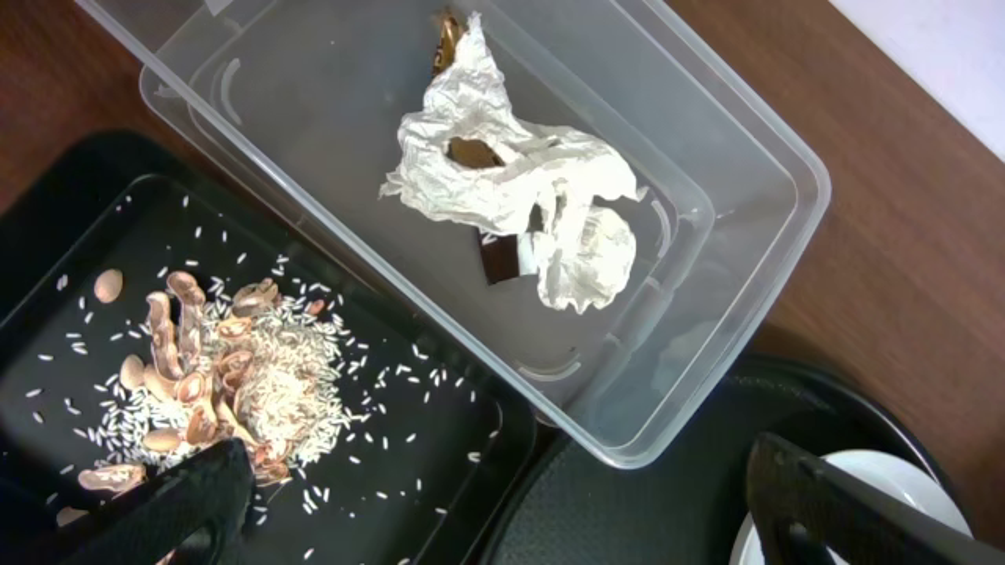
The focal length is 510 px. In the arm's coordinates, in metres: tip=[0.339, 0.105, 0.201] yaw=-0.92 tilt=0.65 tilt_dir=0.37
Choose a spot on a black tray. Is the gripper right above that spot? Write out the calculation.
Black tray: pixel (99, 218)
Where the gripper would land: (426, 396)
Gap right in the picture ≈ -0.179 m
Gap up in the picture ≈ 0.094 m
Picture right, in the arm's axes = (cos(yaw), sin(yaw)) = (cos(-0.92), sin(-0.92)) = (0.606, -0.796)
Picture up, in the arm's axes = (-sin(yaw), cos(yaw)) = (0.796, 0.606)
Move = gap right × picture right + gap up × picture up = -0.179 × (0.606, -0.796) + 0.094 × (0.796, 0.606) = (-0.034, 0.199) m
Target = tip + move = (0.339, 0.105) + (-0.034, 0.199) = (0.305, 0.304) m
Length of the move = √((-0.034)² + 0.199²) = 0.202 m
Lined up (within 0.02 m)? 0.202 ≥ 0.02, so no
